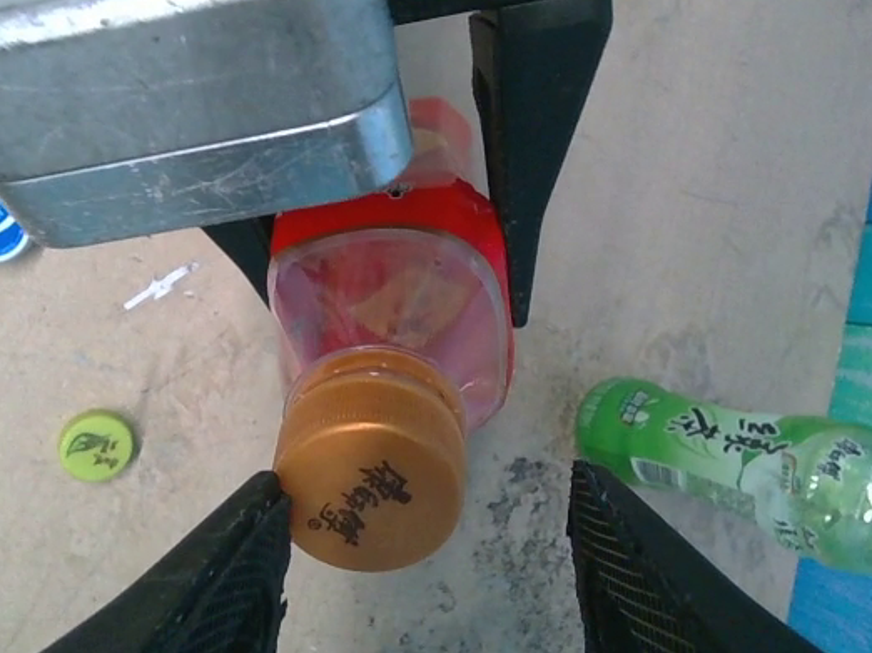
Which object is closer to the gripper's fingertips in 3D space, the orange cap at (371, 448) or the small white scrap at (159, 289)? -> orange cap
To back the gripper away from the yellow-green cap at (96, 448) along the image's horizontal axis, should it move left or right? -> right
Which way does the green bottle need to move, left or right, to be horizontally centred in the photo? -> left
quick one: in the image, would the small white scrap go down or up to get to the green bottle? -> down
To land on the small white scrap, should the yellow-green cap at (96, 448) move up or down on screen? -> up
